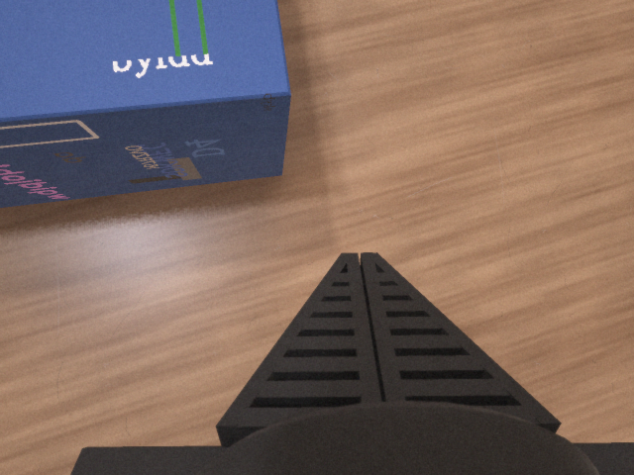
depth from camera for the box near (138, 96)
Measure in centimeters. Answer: Maybe 11.9 centimeters.
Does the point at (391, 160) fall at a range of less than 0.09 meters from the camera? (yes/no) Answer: No.
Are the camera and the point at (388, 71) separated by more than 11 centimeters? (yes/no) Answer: Yes.
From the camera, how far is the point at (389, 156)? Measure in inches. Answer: 8.8 inches.
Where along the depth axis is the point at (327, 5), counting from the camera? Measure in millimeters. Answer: Somewhere near 229 millimeters.
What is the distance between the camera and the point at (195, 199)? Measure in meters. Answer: Approximately 0.210 meters.
